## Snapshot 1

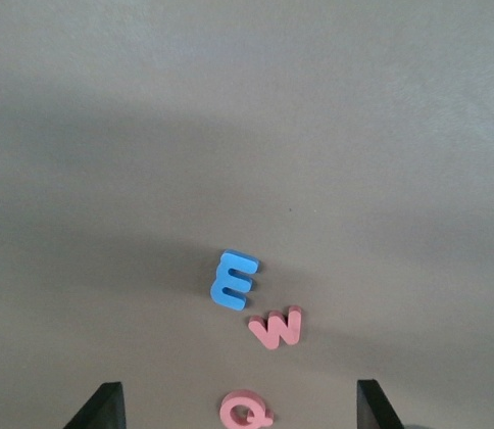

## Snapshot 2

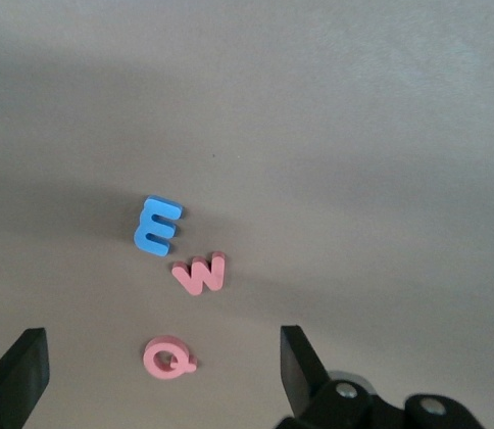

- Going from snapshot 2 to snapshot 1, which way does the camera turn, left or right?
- left
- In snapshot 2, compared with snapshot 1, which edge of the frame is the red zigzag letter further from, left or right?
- right
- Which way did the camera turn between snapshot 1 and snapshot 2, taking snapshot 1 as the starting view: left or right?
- right
